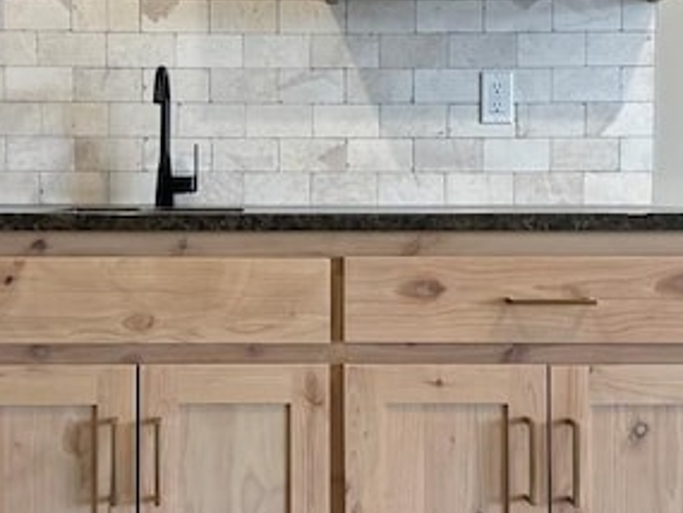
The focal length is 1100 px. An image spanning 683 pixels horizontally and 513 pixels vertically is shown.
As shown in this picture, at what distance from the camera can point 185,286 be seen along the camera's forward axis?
1.78 m

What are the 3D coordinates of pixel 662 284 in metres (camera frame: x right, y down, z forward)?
(0.52, 0.04, 1.86)

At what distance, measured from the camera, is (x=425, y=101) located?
2430 mm

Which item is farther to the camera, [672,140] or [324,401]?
[672,140]

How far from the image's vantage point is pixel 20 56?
7.67 feet

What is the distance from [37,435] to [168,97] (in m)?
0.80

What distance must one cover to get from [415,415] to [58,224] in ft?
2.18

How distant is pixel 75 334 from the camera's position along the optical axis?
5.79 ft

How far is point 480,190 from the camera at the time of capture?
2457 mm

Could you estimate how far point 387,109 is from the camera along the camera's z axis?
2.42 metres

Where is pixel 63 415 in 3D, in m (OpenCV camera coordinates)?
(-0.46, 0.26, 1.78)

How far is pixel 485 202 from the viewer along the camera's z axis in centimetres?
246

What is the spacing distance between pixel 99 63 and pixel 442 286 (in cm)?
99

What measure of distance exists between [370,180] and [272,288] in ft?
2.24

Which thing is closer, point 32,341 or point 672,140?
point 32,341

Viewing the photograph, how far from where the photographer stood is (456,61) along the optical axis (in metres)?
2.43

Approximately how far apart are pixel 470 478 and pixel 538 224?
43 cm

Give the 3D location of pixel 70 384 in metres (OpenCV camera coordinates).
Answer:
(-0.44, 0.21, 1.77)

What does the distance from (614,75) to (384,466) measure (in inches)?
43.6

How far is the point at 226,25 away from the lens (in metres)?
2.37

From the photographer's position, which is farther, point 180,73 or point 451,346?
point 180,73
